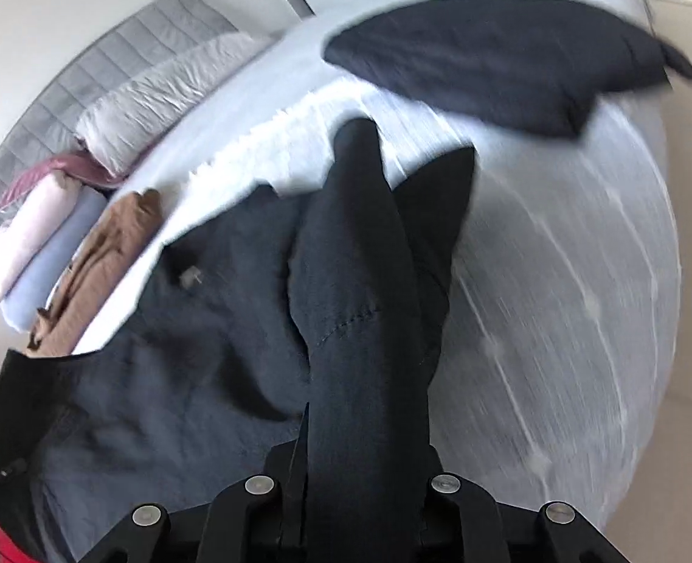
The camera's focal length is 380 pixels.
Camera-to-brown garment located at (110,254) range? Approx. 689 millimetres
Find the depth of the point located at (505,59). Approx. 306 millimetres
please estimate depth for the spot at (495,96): Approx. 305 millimetres
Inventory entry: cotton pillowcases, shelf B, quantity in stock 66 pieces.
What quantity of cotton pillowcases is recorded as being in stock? 66 pieces
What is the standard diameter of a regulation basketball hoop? 18 inches (about 46 cm)
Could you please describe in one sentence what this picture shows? A gripper is handling a piece of dark fabric over a bed, with folded textiles, a pillow and another dark cloth item nearby.
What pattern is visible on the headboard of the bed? The headboard has a quilted pattern of stitched rectangular panels.
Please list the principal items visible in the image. Bed, headboard, pillow, dark garment, folded textiles, dark cloth item, gripper
